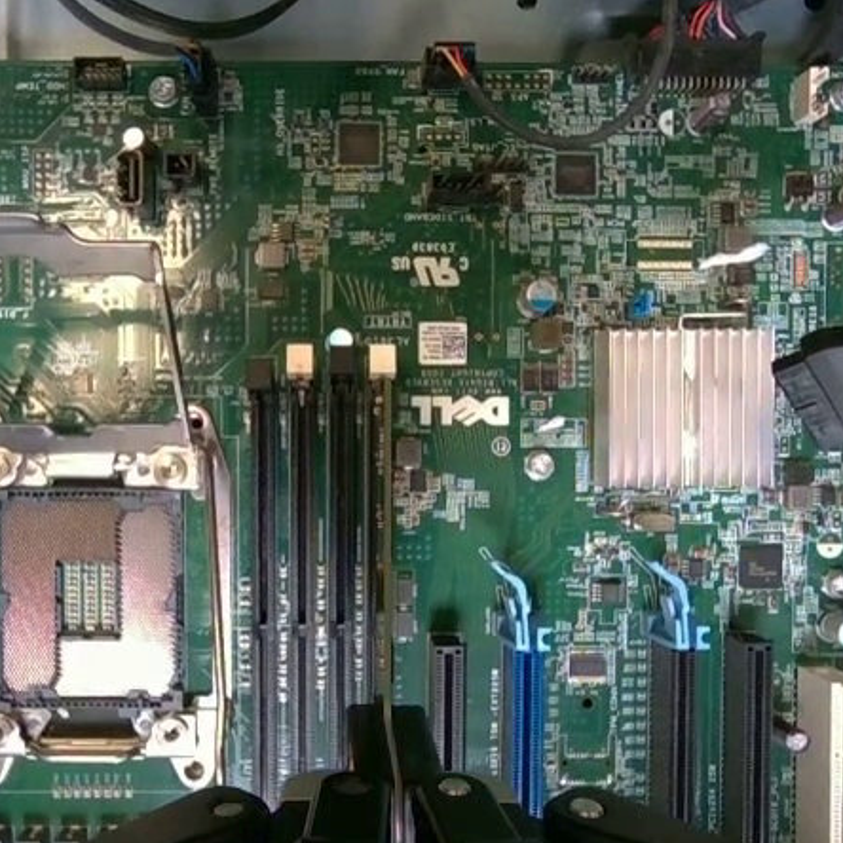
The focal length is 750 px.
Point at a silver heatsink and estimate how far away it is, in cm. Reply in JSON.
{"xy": [682, 395], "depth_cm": 19.4}
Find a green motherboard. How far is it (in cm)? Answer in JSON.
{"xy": [450, 333], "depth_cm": 20.3}
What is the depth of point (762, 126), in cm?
20.2
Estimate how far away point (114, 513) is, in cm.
20.1
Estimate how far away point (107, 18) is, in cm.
21.4
